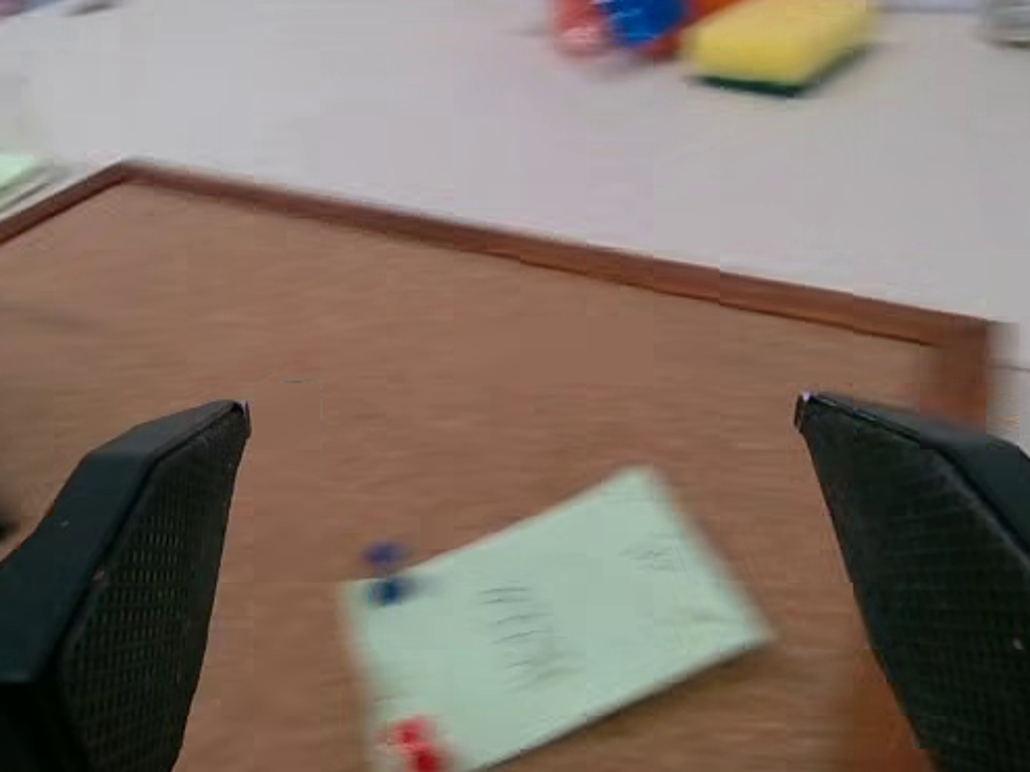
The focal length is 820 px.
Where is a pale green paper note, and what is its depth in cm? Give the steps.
Pixel: (594, 604)
Edges: (366, 696), (715, 554)
Apparent size = √((715 − 366)² + (696 − 554)²) = 377 px
Physical size ≈ 8.1 cm
Distance from the camera = focal length × physical size / apparent size = 820 × 8.1 / 377 = 17.6 cm
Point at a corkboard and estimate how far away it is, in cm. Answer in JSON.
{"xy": [438, 390], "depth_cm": 24.0}
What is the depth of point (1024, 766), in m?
0.063
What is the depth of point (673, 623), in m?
0.168
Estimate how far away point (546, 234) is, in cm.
33.0
